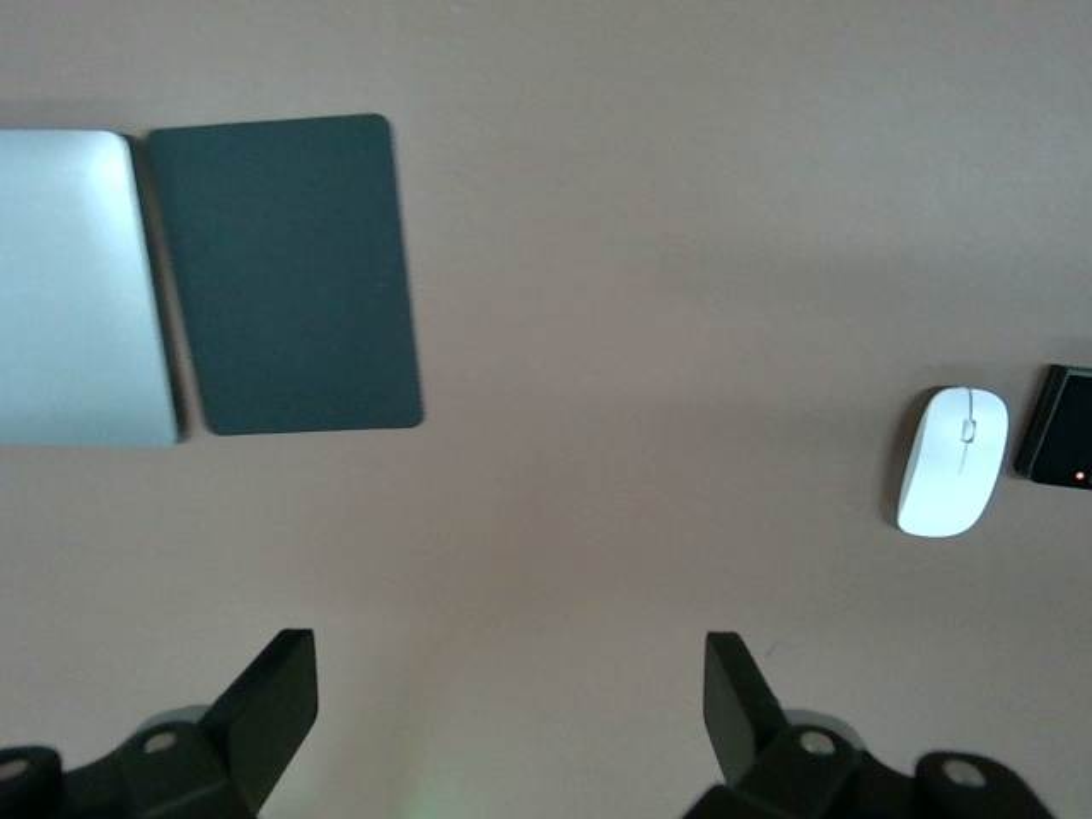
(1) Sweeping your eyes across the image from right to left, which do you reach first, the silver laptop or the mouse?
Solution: the mouse
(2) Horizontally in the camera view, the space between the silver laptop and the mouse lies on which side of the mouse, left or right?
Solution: left
